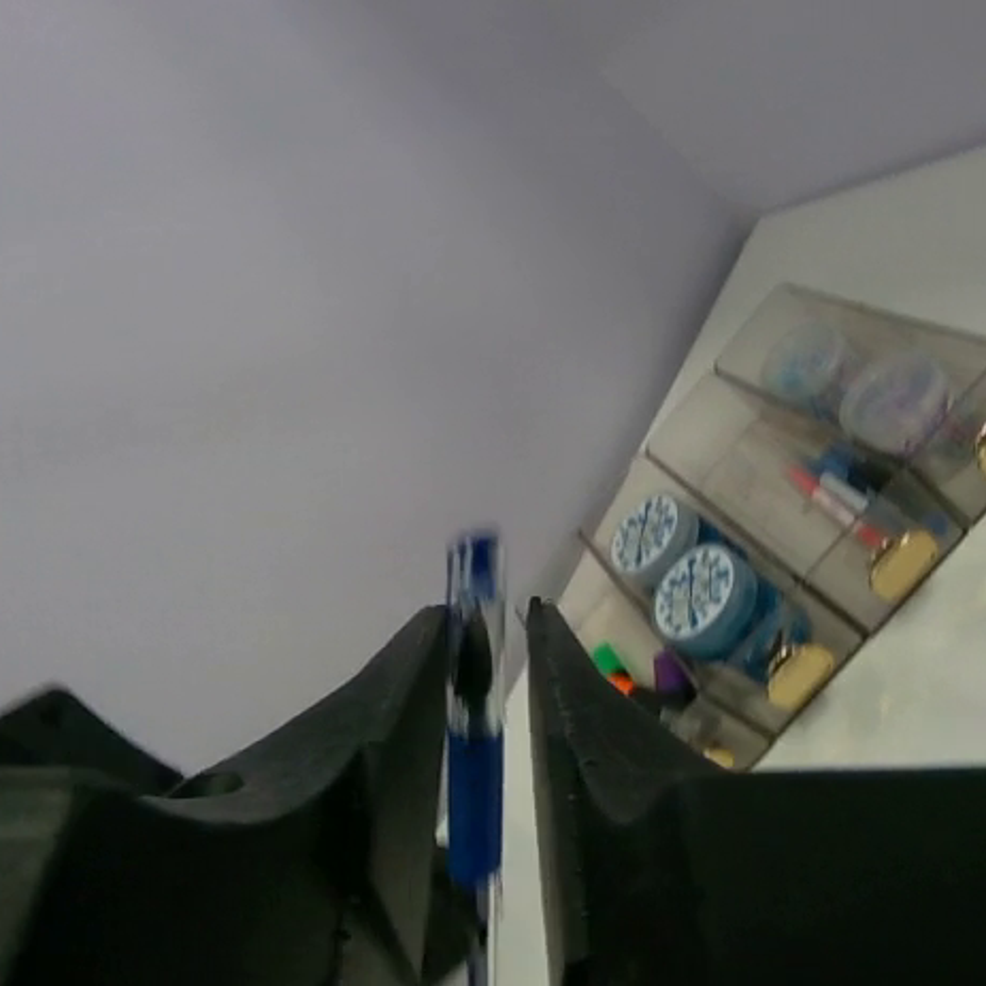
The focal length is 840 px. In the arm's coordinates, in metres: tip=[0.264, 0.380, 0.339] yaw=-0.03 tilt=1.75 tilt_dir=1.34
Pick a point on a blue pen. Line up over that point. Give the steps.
Blue pen: at (478, 693)
Going straight down, the gripper lands at: (488, 625)
Offset right in the image ~ -0.007 m
Offset up in the image ~ -0.010 m
Image right, in the arm's axes = (cos(yaw), sin(yaw)) = (cos(-0.03), sin(-0.03)) = (1.000, -0.030)
Image up, in the arm's axes = (-sin(yaw), cos(yaw)) = (0.030, 1.000)
Move = offset right * image right + offset up * image up = -0.007 * (1.000, -0.030) + (-0.010) * (0.030, 1.000) = (-0.007, -0.010) m
Target = tip + move = (0.264, 0.380) + (-0.007, -0.010) = (0.257, 0.370) m
Distance to move = sqrt((-0.007)**2 + (-0.010)**2) = 0.012 m
Lined up before moving (within 0.02 m)? 0.012 < 0.02, so yes
